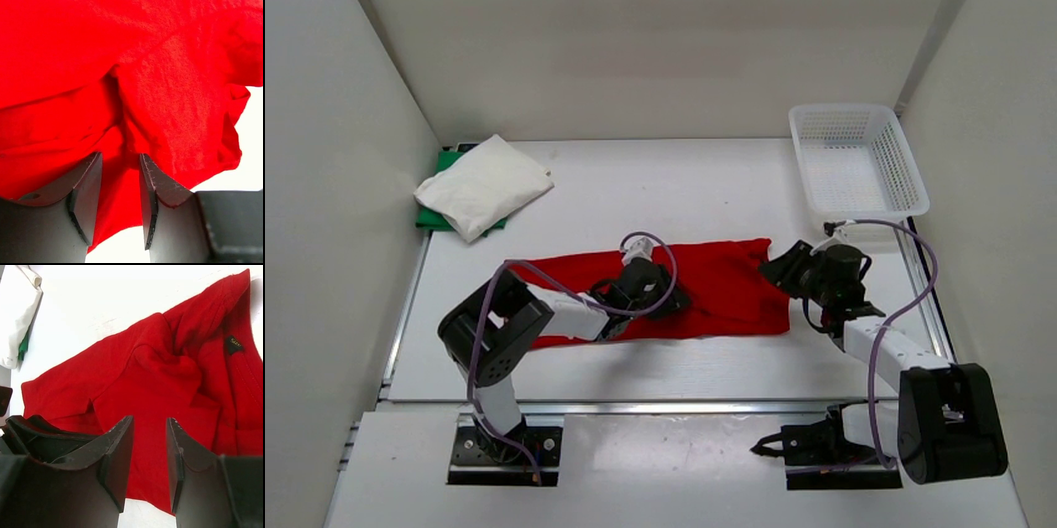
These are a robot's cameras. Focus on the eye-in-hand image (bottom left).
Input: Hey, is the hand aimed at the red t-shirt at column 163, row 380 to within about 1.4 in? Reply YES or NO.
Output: YES
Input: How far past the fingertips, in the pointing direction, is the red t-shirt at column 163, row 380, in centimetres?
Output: Close to 6 cm.
